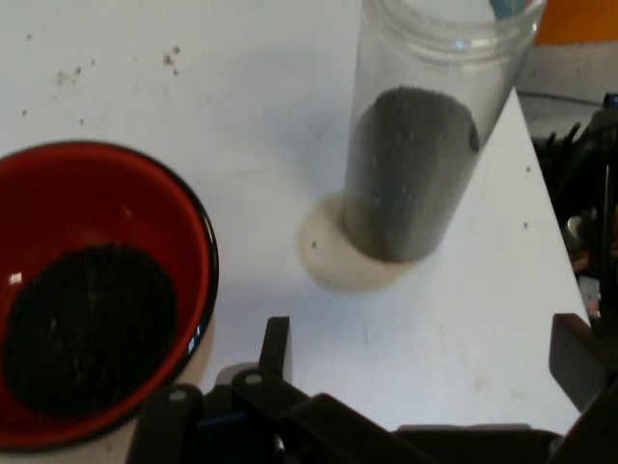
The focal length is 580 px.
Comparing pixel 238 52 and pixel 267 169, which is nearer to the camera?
pixel 267 169

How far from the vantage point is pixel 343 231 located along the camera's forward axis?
35.5 centimetres

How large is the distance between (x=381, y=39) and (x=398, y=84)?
19 mm

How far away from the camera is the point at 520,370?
0.314 m

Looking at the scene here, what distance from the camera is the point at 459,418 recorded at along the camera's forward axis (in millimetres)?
304

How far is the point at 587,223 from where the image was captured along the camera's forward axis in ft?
2.512

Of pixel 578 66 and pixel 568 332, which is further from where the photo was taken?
pixel 578 66

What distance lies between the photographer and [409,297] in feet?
1.097

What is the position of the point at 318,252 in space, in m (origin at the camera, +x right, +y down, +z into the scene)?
(0.005, 0.013, 0.348)

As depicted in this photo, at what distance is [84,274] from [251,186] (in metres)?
0.111

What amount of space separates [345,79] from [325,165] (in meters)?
0.072

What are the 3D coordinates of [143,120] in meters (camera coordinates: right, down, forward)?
(-0.111, -0.075, 0.394)

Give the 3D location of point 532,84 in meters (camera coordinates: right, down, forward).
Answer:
(0.428, -0.282, 1.132)

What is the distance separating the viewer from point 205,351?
32.1 centimetres

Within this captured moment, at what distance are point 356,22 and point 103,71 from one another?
0.185 meters

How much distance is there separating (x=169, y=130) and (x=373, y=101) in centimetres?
19.8

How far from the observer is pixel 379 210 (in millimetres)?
297

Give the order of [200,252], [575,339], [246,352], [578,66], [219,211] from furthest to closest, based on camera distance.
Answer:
[578,66] → [219,211] → [246,352] → [200,252] → [575,339]

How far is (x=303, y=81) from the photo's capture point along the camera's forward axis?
40.8cm

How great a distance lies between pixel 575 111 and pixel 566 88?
0.053m

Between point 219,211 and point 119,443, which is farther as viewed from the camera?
point 219,211

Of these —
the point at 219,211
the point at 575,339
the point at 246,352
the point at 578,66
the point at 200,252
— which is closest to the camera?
the point at 575,339

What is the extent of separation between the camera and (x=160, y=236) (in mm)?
337
